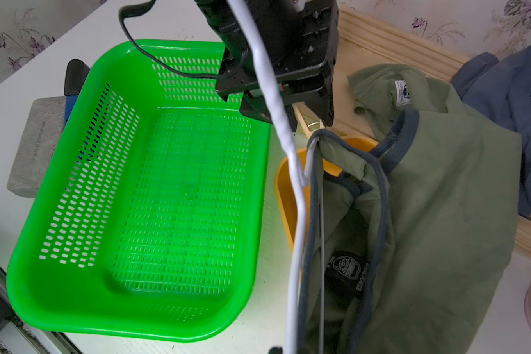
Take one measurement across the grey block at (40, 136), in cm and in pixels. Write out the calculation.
Actual size ≈ 16.3 cm
Edge pixels: (21, 196), (54, 97)
Size in pixels = √((54 − 21)² + (196 − 97)²) = 104 px
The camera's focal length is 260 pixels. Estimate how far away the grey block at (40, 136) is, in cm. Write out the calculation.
Distance from the camera = focal length × actual size ÷ size in pixels = 260 × 16.3 ÷ 104 = 40.8 cm
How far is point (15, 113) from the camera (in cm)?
47.0
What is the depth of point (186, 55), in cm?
39.4
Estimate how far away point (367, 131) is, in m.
0.449
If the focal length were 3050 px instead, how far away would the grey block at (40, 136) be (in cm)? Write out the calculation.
Distance from the camera = focal length × actual size ÷ size in pixels = 3050 × 16.3 ÷ 104 = 478.0 cm
